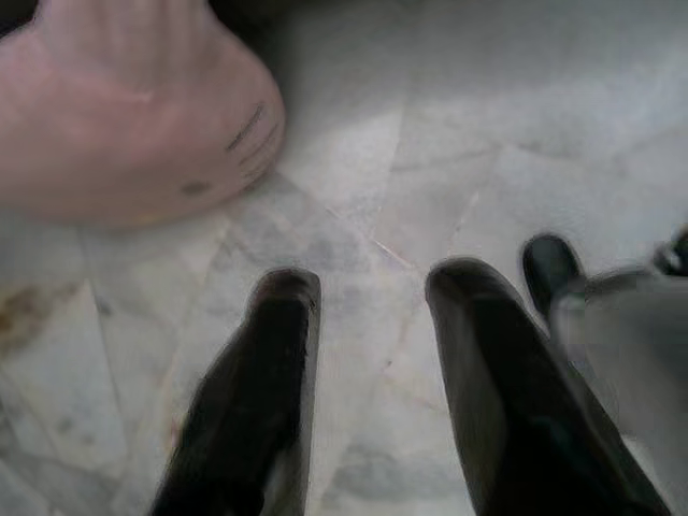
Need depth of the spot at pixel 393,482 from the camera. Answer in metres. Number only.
0.647
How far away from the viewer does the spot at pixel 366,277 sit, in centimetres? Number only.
63.4
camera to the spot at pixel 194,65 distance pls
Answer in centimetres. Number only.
42.5
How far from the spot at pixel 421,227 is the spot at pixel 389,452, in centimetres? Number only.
33.4
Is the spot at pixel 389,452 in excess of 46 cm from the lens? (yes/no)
Yes.
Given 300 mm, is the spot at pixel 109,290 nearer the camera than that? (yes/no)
No.
